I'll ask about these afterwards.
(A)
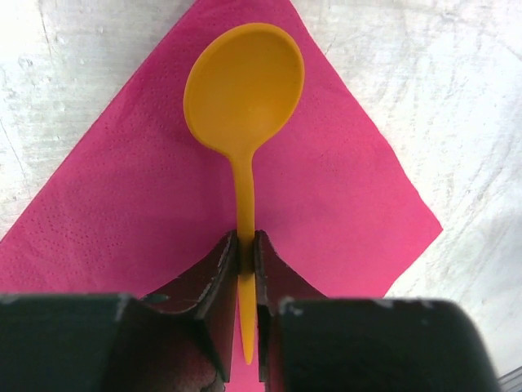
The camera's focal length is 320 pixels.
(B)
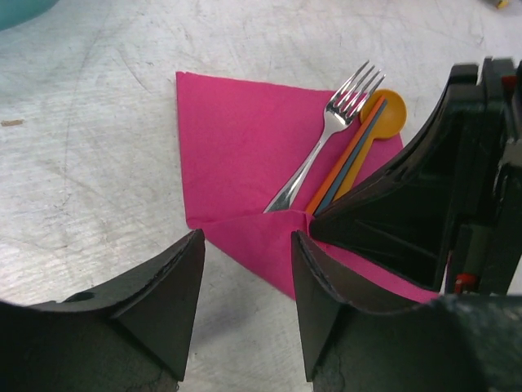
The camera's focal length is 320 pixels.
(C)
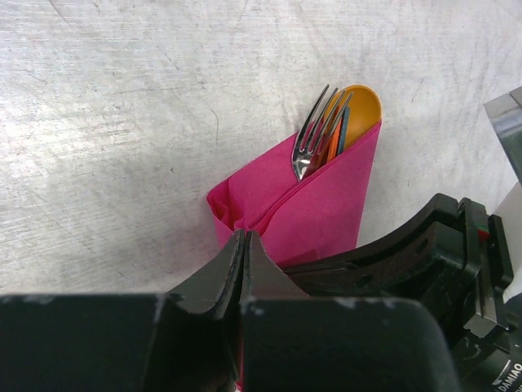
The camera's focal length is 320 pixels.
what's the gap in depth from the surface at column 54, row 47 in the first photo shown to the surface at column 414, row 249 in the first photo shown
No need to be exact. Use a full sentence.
Relative to the surface at column 54, row 47 in the first photo shown, the surface at column 414, row 249 in the first photo shown is further back by 12cm.
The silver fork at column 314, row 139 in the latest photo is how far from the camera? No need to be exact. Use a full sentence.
The camera is separated from the silver fork at column 314, row 139 in the latest photo by 22cm.
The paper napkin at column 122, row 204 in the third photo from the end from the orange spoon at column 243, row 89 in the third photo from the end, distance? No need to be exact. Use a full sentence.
The direct distance between the paper napkin at column 122, row 204 in the third photo from the end and the orange spoon at column 243, row 89 in the third photo from the end works out to 6cm.
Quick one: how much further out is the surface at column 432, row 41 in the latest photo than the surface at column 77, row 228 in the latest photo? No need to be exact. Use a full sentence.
Compared with the surface at column 77, row 228 in the latest photo, the surface at column 432, row 41 in the latest photo is farther from the lens by 9cm.
